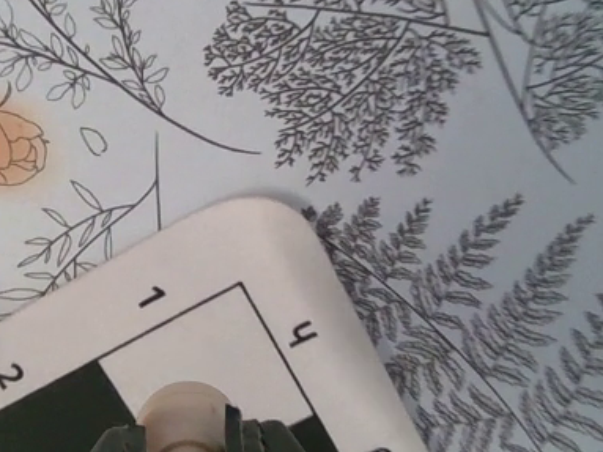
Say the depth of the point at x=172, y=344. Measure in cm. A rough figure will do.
15

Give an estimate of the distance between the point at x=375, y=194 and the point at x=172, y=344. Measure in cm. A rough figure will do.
6

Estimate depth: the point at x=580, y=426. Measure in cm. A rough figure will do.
18

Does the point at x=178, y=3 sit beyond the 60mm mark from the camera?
yep

